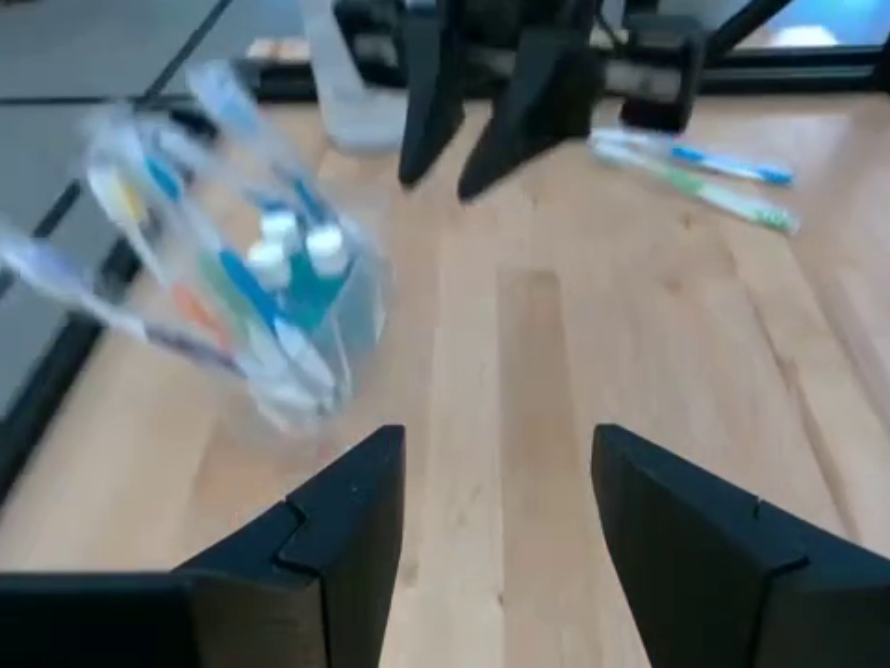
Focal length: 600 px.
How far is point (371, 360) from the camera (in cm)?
42.5
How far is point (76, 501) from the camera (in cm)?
36.3
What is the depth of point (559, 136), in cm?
29.3
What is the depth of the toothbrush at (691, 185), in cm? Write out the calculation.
Real size: about 19.5 cm
Edges: (592, 147), (798, 227)
Apparent size = sqrt((798 - 592)^2 + (227 - 147)^2) = 221 px
Depth = focal length * real size / apparent size = 600 * 19.5 / 221 = 52.9 cm
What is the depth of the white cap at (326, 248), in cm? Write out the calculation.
Real size: about 3.1 cm
Edges: (321, 226), (333, 275)
Apparent size = sqrt((333 - 321)^2 + (275 - 226)^2) = 50 px
Depth = focal length * real size / apparent size = 600 * 3.1 / 50 = 37.2 cm
